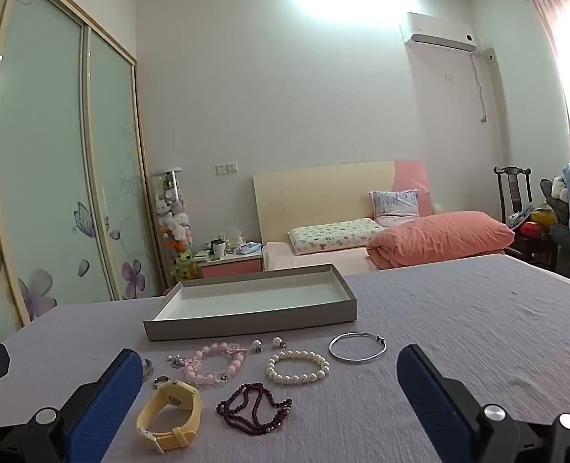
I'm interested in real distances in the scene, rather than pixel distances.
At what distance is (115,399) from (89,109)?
1.938m

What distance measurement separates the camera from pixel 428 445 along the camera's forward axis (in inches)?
6.99

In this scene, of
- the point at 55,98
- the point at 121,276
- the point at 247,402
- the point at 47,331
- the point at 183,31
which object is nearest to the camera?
the point at 247,402

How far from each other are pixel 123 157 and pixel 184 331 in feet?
6.467

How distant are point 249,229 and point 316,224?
535 mm

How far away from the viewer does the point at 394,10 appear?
2.272 metres

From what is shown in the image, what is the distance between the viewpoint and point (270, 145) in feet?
7.879

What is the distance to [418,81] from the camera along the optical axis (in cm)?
239.1

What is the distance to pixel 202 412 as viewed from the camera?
0.832ft

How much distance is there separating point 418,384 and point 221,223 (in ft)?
7.975

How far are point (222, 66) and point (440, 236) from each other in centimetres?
211.7

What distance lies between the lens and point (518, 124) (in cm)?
220.6

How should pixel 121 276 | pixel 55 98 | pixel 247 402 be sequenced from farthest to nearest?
pixel 121 276 > pixel 55 98 > pixel 247 402

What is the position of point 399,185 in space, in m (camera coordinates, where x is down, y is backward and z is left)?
(-0.395, -2.431, -0.953)

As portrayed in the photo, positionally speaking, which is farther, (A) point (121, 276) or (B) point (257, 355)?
(A) point (121, 276)

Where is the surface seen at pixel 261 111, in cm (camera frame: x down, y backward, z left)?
(-97.8, -235.9, 17.8)

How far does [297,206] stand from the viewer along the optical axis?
2.397 m

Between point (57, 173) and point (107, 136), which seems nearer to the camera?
point (57, 173)

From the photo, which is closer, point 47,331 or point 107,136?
point 47,331

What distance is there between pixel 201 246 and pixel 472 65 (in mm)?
3226

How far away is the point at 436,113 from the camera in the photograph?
2.443 m

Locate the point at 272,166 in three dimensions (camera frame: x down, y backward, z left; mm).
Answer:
(-523, -2422, 98)

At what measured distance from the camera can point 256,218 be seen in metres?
2.465
